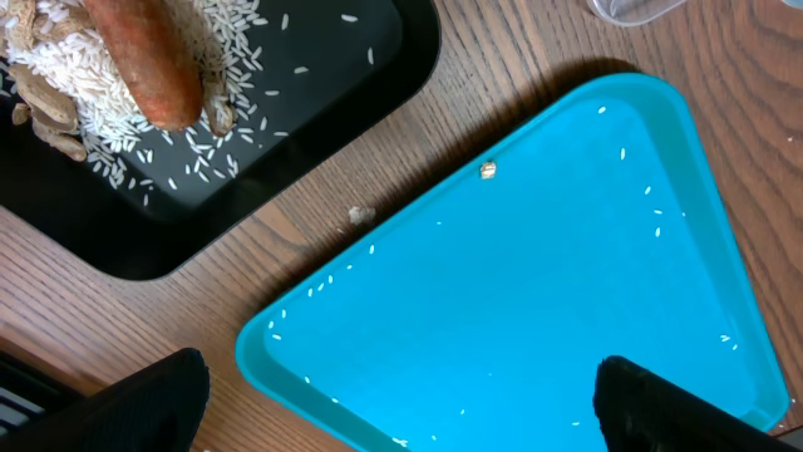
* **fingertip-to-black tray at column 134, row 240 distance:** 17.6 centimeters
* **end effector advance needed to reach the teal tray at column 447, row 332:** 15.1 centimeters
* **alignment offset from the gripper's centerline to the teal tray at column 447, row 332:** 3.1 centimeters to the right / 11.7 centimeters down
